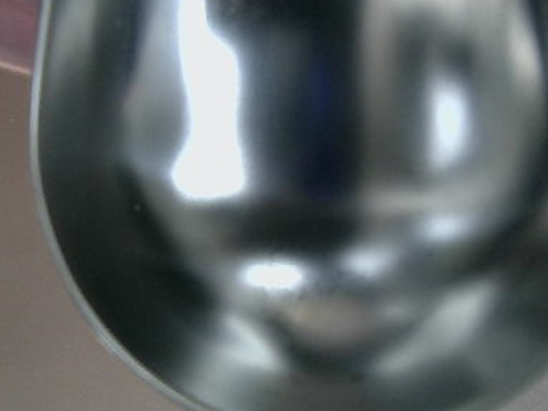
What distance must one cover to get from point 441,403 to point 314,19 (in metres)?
0.083

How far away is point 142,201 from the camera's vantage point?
0.452ft

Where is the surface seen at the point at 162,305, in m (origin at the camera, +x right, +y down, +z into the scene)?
(-0.022, 0.020, 0.132)

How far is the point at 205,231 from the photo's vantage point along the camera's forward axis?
0.139 metres

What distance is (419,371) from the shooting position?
0.426ft

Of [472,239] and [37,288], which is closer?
[472,239]

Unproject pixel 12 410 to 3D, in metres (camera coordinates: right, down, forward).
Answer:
(-0.098, 0.076, 0.245)

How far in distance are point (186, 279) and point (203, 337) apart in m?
0.013

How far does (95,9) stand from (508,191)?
9.5cm

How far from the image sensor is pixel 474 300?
13.7 centimetres

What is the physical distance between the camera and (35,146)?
0.134 metres

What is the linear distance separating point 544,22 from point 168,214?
0.089 meters

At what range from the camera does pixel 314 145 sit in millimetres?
141

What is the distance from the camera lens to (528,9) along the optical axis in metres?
0.141

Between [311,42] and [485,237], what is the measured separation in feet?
0.183

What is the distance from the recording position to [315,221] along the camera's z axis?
0.141 meters

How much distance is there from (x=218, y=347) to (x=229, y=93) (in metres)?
0.053

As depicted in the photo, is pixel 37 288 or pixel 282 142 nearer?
pixel 282 142

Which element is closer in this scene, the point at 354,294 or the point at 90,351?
the point at 354,294

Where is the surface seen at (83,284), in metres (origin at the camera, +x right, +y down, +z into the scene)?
(-0.037, 0.016, 0.130)

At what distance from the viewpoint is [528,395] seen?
11.08 inches
